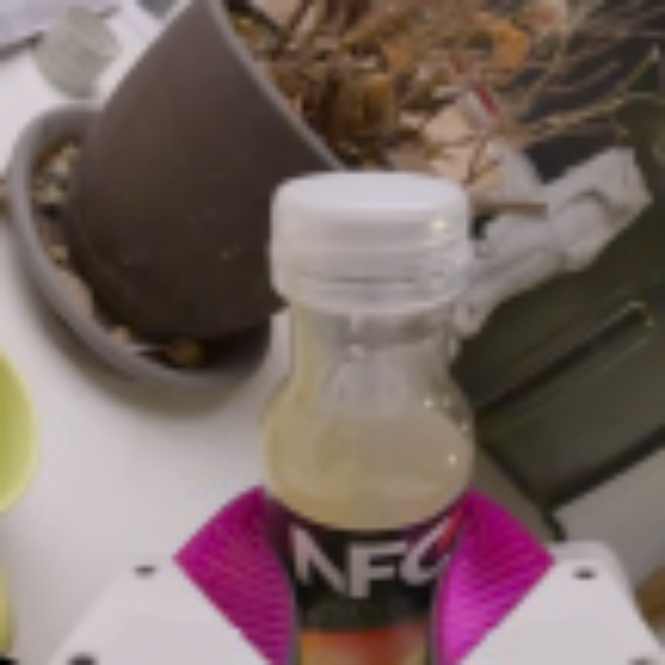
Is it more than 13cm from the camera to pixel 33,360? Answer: yes
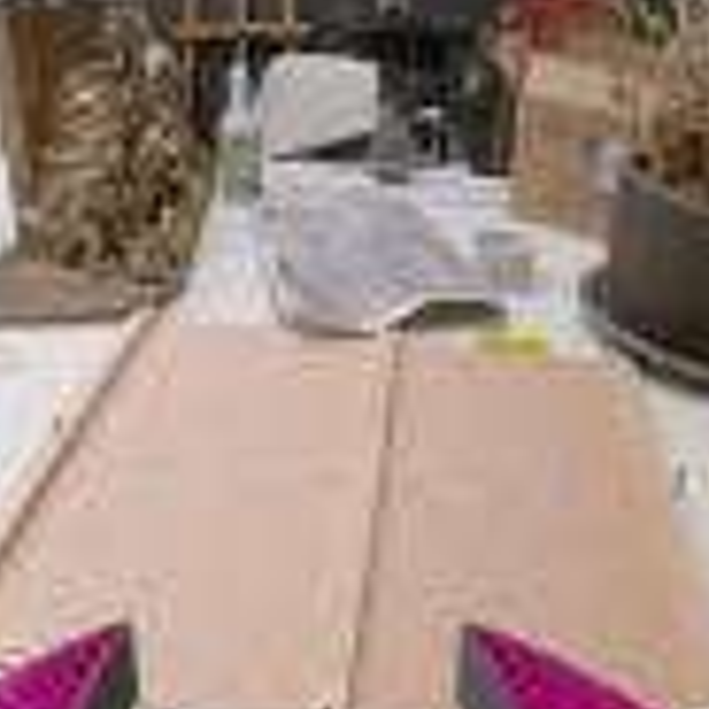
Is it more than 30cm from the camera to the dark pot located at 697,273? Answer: yes
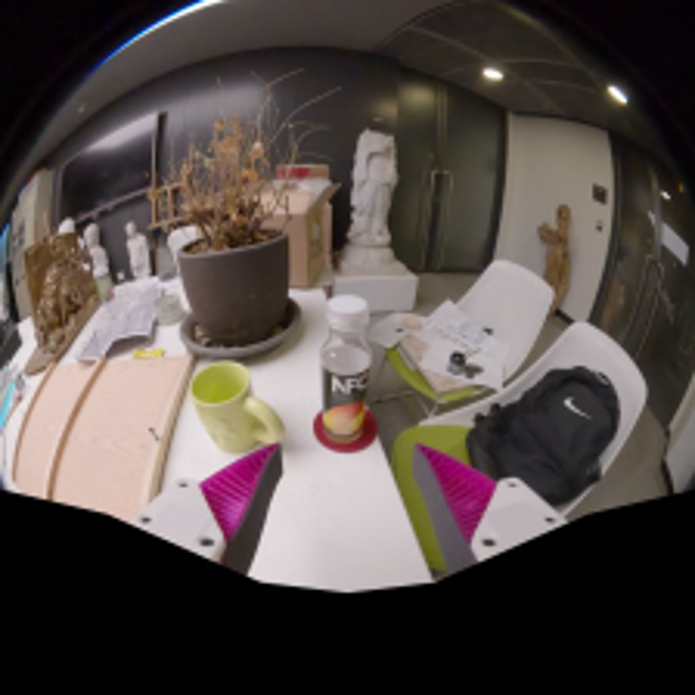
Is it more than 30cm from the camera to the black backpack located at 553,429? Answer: yes
